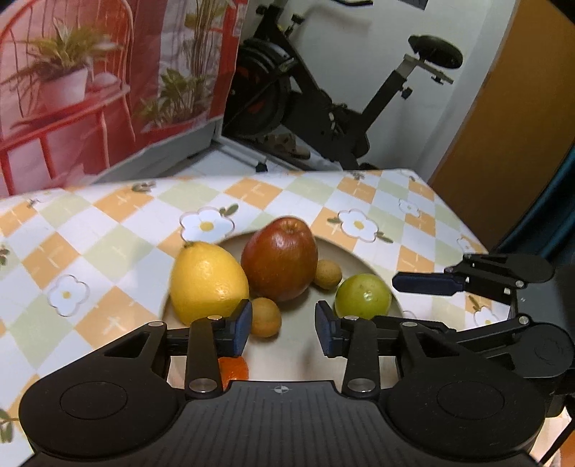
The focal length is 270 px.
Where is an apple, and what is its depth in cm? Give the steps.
Position in the image: (280, 255)
Edge pixels: (267, 225), (295, 297)
Apparent size = sqrt((295 - 267)^2 + (297 - 225)^2) = 77 px
Actual size ≈ 5.9 cm
Distance from the camera = focal length * actual size / apparent size = 270 * 5.9 / 77 = 20.7 cm
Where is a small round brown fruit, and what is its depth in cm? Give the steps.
Position in the image: (266, 317)
Edge pixels: (265, 337), (266, 298)
Apparent size = sqrt((266 - 265)^2 + (337 - 298)^2) = 39 px
Actual size ≈ 2.9 cm
Distance from the camera = focal length * actual size / apparent size = 270 * 2.9 / 39 = 20.1 cm
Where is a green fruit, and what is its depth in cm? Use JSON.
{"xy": [364, 295], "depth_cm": 20.3}
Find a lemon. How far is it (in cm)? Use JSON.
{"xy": [208, 282], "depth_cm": 16.2}
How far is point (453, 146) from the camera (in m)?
0.602
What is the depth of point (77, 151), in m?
0.552
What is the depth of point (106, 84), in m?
0.516
